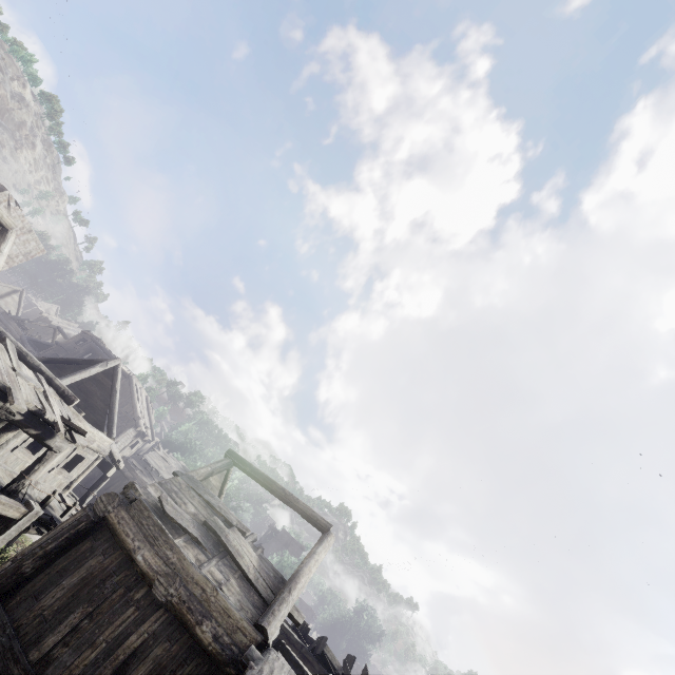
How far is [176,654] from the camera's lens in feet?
22.2

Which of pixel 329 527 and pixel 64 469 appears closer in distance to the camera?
pixel 329 527

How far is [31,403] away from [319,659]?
1343cm

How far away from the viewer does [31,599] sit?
23.0 ft

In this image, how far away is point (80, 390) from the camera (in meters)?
19.6

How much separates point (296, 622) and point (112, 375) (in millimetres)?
17980

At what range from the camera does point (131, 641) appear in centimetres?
676

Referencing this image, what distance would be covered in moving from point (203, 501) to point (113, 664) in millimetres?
3793

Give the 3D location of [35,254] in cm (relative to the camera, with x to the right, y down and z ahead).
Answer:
(-2549, -698, 2847)

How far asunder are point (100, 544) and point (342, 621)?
188 feet

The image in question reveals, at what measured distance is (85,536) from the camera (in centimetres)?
783

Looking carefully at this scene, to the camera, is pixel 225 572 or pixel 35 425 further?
pixel 35 425

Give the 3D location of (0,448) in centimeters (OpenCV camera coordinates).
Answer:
(-1307, 432, 1309)

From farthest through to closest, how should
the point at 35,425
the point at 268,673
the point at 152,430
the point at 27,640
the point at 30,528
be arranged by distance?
the point at 152,430 → the point at 30,528 → the point at 35,425 → the point at 27,640 → the point at 268,673

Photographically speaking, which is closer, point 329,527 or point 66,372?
point 329,527

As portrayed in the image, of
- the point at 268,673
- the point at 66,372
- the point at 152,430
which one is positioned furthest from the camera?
the point at 152,430

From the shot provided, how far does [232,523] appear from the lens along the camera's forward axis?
9750 mm

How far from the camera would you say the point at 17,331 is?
35.2m

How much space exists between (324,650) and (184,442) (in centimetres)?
4332

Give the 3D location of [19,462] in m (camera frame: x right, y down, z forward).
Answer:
(-13.36, 5.25, 14.18)

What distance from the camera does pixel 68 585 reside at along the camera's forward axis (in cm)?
723

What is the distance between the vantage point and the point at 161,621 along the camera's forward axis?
7.03 meters

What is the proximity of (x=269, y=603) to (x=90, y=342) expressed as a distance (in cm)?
3810
